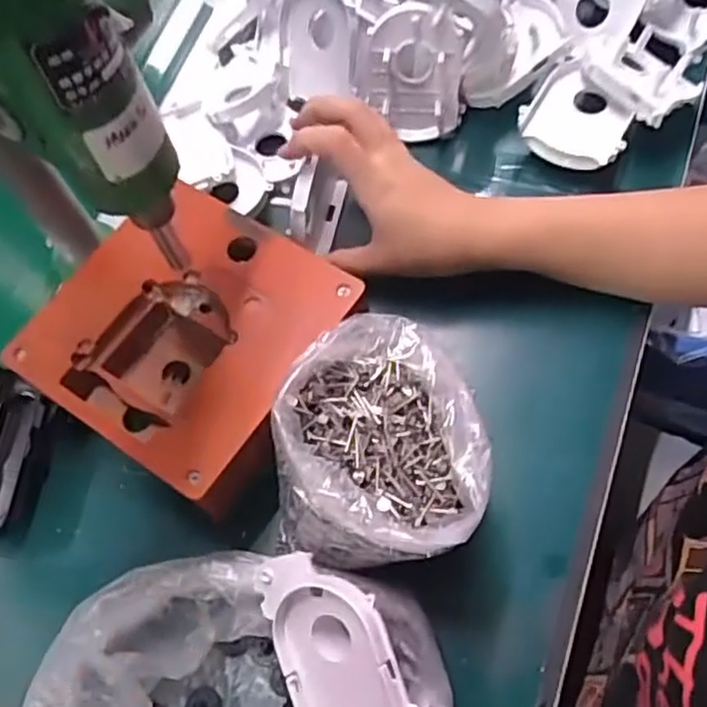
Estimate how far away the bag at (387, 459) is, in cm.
36.0
